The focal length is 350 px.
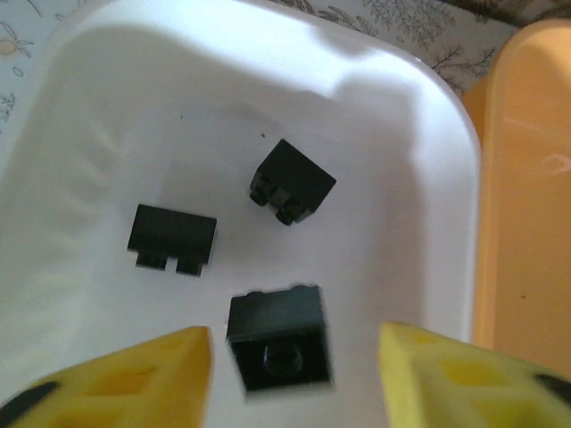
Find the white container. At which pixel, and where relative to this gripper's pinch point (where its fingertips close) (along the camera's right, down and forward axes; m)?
[419,170], offset (0.061, -0.055, 0.071)

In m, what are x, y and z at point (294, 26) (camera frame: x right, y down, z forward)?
(0.002, -0.072, 0.132)

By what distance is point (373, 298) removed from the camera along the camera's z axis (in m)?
0.179

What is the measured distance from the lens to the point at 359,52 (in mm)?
138

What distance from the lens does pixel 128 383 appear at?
0.238 ft

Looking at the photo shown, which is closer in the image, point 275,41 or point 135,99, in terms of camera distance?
point 275,41

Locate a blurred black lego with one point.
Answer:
(278, 350)

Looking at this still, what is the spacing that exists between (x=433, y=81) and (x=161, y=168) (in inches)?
5.07

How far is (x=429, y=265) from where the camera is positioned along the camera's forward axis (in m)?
0.149

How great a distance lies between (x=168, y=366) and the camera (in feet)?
0.227

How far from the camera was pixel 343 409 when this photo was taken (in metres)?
0.168

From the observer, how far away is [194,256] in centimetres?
13.8

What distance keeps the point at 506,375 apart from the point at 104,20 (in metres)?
0.152

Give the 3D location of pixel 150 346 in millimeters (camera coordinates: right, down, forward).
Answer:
(-31, 30, 79)

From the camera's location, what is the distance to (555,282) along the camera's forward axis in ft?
0.674

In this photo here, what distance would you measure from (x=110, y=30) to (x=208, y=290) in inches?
4.45

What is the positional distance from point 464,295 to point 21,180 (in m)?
0.154

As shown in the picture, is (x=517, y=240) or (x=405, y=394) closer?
(x=405, y=394)

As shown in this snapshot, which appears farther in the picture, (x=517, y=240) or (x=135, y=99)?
(x=517, y=240)
